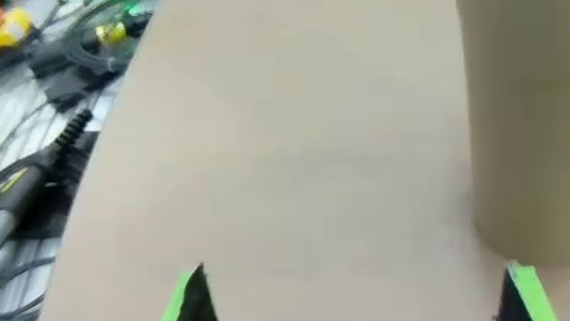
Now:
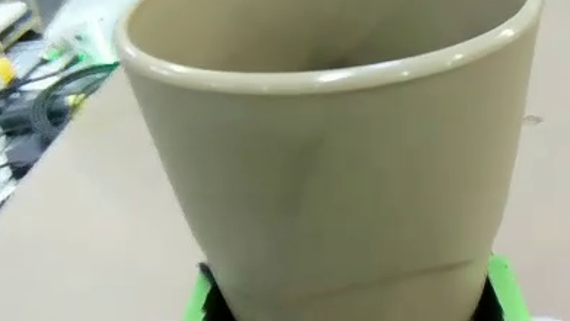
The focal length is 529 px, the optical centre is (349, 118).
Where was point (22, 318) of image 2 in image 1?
[174, 184]
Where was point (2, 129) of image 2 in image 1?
[32, 72]
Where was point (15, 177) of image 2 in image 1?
[61, 111]
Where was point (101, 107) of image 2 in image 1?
[169, 13]
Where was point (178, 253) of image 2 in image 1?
[301, 101]
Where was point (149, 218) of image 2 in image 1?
[262, 82]
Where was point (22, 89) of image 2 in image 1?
[44, 33]
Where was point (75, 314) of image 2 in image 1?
[226, 166]
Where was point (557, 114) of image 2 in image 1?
out of view
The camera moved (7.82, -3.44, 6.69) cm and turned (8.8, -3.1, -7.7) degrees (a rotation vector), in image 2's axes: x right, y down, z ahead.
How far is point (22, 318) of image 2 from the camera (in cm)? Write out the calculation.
In image 1: (174, 184)
Lens distortion: too large to triangulate
Depth by eye ≈ 22.7 cm
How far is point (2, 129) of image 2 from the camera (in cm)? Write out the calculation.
In image 1: (32, 72)
Lens distortion: too large to triangulate
Depth by eye ≈ 63.8 cm
